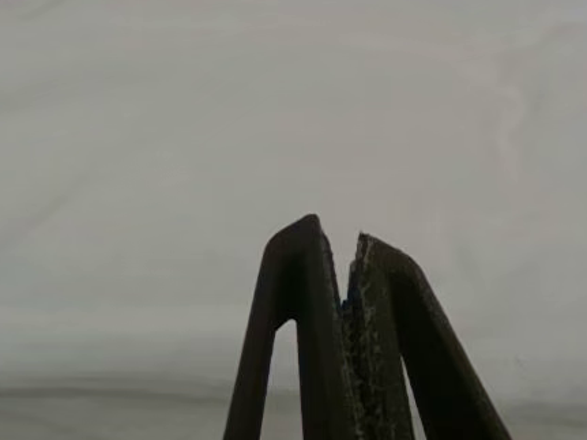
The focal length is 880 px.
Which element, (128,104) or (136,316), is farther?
(128,104)

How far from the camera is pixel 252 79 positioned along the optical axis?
315 mm

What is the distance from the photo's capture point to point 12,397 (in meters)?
0.28

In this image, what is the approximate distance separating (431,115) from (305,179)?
0.05m

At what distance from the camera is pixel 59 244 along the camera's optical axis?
11.03 inches

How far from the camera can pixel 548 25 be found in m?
0.34

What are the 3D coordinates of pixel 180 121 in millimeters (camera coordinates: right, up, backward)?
(-38, 32, -302)

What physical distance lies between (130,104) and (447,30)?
0.404 feet

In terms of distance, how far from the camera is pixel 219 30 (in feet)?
1.09

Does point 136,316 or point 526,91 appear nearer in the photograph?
point 136,316

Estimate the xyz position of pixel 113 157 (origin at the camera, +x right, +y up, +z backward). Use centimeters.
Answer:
(-5.9, 2.0, -29.4)

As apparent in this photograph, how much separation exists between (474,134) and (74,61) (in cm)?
14.2

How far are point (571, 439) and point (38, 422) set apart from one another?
0.17 m

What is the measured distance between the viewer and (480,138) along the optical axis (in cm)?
30.6

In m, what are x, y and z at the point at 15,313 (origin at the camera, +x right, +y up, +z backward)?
(-0.087, -0.030, -0.273)

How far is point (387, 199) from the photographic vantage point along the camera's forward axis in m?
0.29

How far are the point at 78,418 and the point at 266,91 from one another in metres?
0.13

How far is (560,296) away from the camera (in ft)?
0.91

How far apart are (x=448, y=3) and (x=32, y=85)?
0.527 ft

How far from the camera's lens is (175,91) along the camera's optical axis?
1.014 ft
